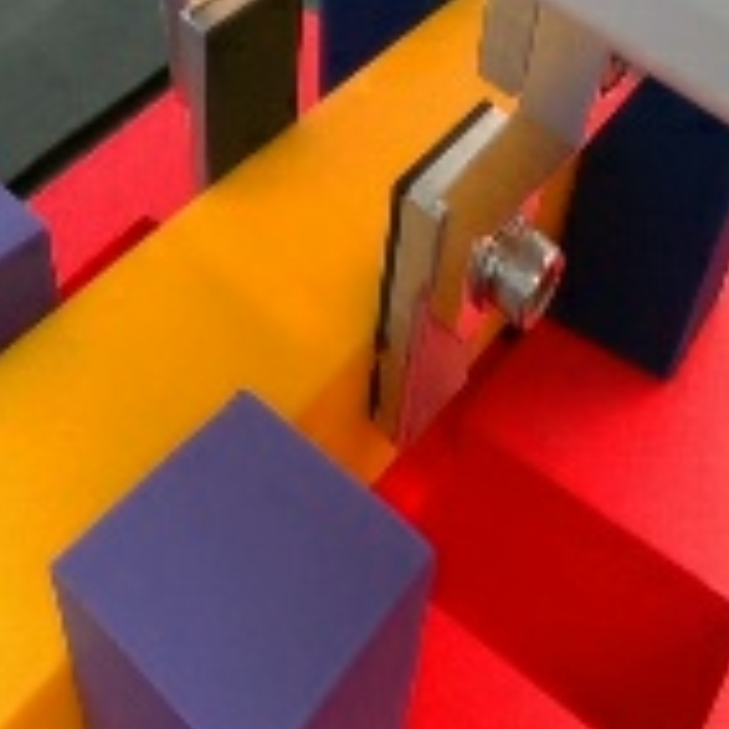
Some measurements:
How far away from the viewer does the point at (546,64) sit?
0.104 meters

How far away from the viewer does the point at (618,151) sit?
0.169 meters

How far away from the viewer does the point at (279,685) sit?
0.079 meters

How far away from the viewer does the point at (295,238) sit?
0.136 meters

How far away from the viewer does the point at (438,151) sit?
0.116 meters

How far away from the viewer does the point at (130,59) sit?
0.366 meters

